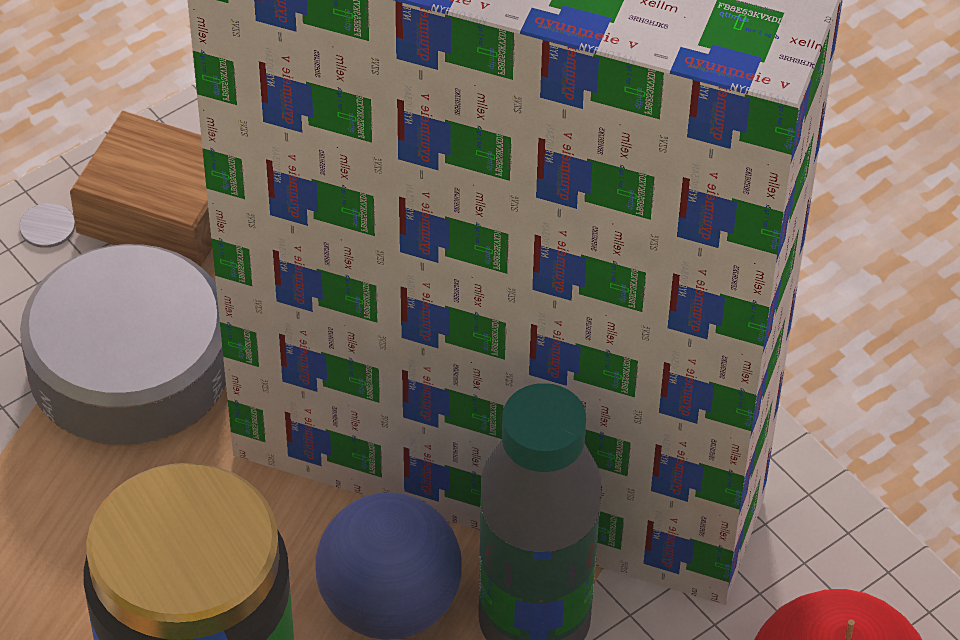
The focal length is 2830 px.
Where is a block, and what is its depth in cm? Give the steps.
Position in the image: (146, 189)
Edge pixels: (133, 243), (169, 125)
Size in the image = sqrt((169 - 133)^2 + (243 - 125)^2) = 123 px
True size ≈ 5.5 cm
Depth = focal length * true size / size in the image = 2830 * 5.5 / 123 = 126.5 cm
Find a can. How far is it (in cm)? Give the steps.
Position in the image: (124, 344)
Edge pixels: (111, 246), (131, 444)
Size in the image = sqrt((131 - 111)^2 + (444 - 246)^2) = 199 px
True size ≈ 8.7 cm
Depth = focal length * true size / size in the image = 2830 * 8.7 / 199 = 123.7 cm
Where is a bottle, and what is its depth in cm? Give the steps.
Position in the image: (539, 521)
Edge pixels: (480, 510), (598, 513)
Size in the image = sqrt((598 - 480)^2 + (513 - 510)^2) = 118 px
True size ≈ 4.3 cm
Depth = focal length * true size / size in the image = 2830 * 4.3 / 118 = 103.1 cm
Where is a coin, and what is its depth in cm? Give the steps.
Position in the image: (47, 225)
Edge pixels: (19, 225), (74, 225)
Size in the image = 74 - 19 = 55 px
True size ≈ 2.4 cm
Depth = focal length * true size / size in the image = 2830 * 2.4 / 55 = 123.5 cm
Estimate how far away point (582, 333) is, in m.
1.015
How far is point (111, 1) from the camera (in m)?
2.190
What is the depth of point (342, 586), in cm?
107.1
